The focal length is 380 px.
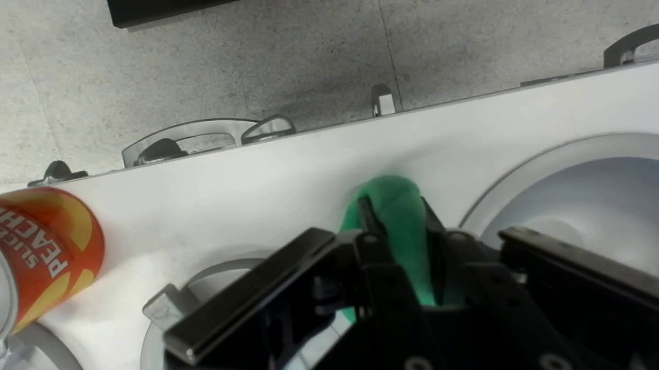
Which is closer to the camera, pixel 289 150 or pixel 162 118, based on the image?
pixel 289 150

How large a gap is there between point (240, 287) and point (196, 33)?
2.287ft

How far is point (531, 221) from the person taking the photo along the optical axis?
0.674 ft

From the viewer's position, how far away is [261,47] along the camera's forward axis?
26.74 inches

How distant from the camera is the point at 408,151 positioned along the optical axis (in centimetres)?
20.3

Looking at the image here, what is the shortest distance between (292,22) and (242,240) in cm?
55.1

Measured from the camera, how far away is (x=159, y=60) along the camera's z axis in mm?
703

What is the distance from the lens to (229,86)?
27.41 inches

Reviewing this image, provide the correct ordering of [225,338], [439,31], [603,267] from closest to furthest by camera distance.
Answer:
[225,338]
[603,267]
[439,31]

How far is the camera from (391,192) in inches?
6.58

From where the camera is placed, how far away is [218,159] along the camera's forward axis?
214 millimetres

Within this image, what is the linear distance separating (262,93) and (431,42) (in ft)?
1.017

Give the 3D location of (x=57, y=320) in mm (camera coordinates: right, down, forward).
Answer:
(-173, 86, 240)

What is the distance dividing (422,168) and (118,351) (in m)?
0.221

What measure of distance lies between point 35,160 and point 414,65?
763mm

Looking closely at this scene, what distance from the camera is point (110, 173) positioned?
0.726 feet

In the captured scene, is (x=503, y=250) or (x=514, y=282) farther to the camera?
(x=503, y=250)

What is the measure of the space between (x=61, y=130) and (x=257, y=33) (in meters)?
0.440

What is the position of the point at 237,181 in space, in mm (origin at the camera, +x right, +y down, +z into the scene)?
(-53, -3, 215)

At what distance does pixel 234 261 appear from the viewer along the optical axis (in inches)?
8.61

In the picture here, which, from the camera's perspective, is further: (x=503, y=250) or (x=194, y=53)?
(x=194, y=53)

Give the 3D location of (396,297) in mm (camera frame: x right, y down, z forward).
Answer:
(16, 27, 91)

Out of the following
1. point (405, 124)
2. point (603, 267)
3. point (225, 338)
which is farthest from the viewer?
point (405, 124)
